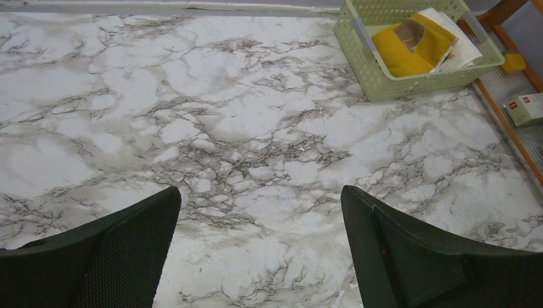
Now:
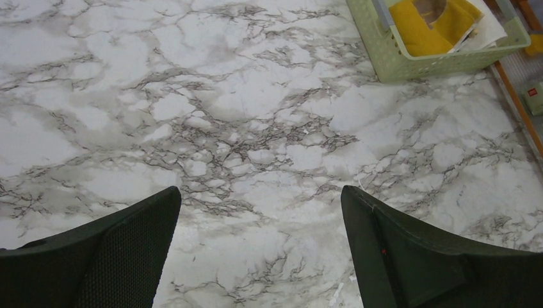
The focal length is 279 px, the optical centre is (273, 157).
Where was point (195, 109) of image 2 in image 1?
[200, 132]
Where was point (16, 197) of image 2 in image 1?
[39, 216]
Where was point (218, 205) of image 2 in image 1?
[222, 219]
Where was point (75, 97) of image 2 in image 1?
[92, 125]
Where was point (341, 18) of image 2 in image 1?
[330, 47]
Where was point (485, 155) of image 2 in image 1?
[473, 165]
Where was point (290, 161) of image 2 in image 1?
[288, 176]
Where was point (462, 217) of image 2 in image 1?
[456, 224]
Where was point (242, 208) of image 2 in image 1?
[244, 221]
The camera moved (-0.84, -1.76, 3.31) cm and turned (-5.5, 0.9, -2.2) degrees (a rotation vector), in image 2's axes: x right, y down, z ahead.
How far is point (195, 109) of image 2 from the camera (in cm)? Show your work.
In image 1: (200, 132)
Lens distortion: small
Corrected for the turn = (200, 132) rotated by (5.5, -0.9, 2.2) degrees = (196, 102)
Parallax in y = 102 − 109 = -7 px, too small to triangulate
Estimated depth ≈ 40.4 cm
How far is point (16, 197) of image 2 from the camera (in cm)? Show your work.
In image 1: (39, 216)
Lens distortion: small
Corrected for the turn = (39, 216) rotated by (5.5, -0.9, 2.2) degrees = (33, 180)
Parallax in x = 33 − 16 = 17 px
Pixels from centre = 33 − 273 = -240 px
Depth = (focal length × move right − pixels from centre × move ahead) / parallax = (279 × (-0.84) − (-240) × 3.31) / 17 = (-234.36 − (-794.4)) / 17 = 560.04 / 17 = 32.9 cm
